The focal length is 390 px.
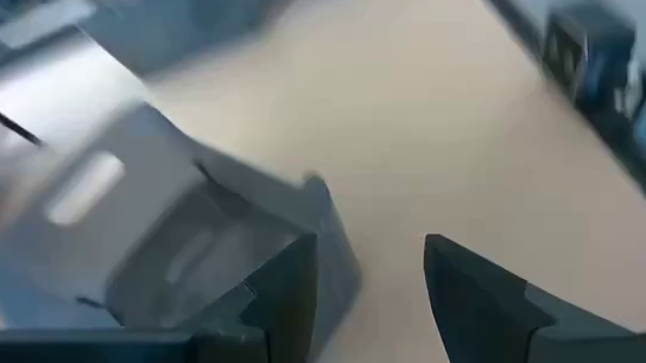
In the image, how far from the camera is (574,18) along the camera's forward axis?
219 mm

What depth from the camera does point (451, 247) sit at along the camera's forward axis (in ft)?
0.31

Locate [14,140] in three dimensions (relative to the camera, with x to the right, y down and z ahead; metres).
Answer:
(-0.416, -0.055, 0.530)

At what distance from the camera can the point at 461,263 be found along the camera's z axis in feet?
0.27

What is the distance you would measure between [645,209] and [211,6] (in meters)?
0.45

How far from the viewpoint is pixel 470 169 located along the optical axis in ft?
0.89

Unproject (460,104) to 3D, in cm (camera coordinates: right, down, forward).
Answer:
(11.1, -6.2, 30.8)

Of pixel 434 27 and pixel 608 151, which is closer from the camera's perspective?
pixel 608 151

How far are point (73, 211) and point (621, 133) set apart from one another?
1.505 ft

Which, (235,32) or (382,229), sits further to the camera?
(235,32)

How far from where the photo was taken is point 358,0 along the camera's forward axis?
1.473 feet

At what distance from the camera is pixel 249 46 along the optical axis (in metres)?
0.48

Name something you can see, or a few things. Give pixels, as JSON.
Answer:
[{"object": "grey basket", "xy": [179, 239]}]

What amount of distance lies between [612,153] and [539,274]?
0.09m

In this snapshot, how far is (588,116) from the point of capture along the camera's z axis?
0.24 m

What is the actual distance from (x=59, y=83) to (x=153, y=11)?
0.27 metres

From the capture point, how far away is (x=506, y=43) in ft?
1.08
